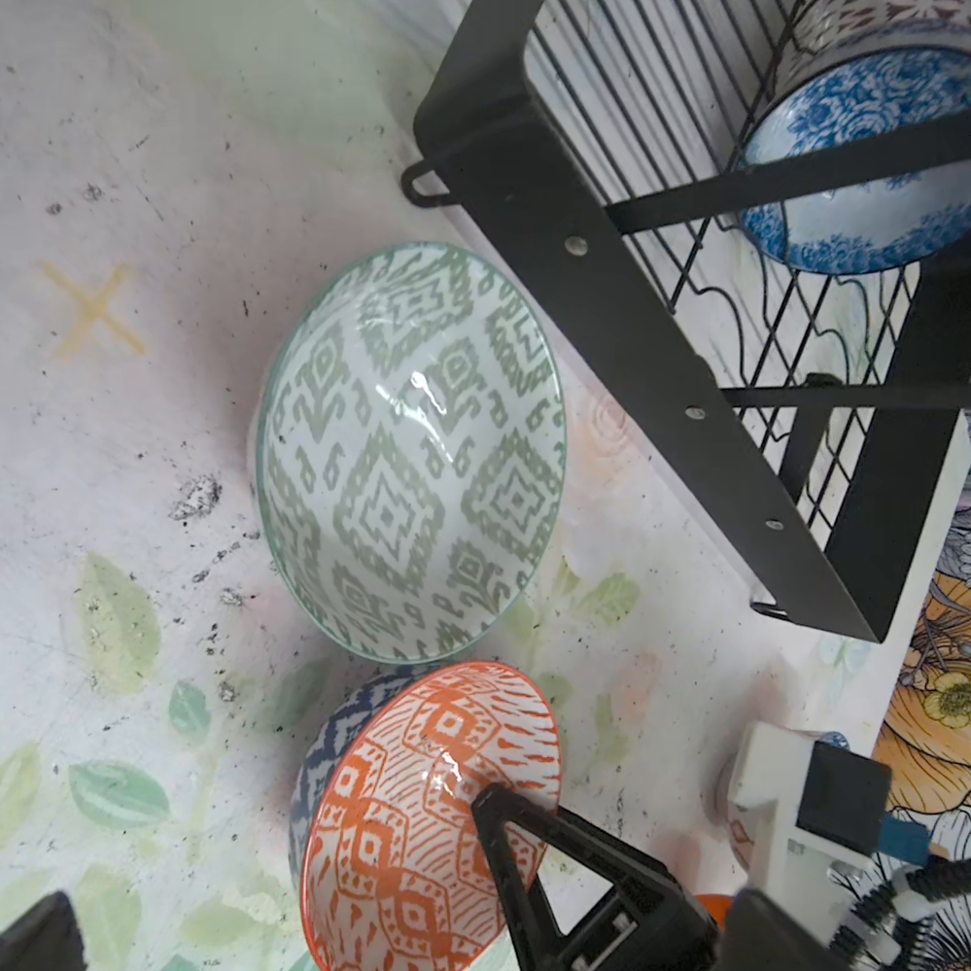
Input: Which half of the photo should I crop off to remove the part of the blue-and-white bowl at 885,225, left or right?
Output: Right.
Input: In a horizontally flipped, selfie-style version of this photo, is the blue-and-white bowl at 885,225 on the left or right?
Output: Left.
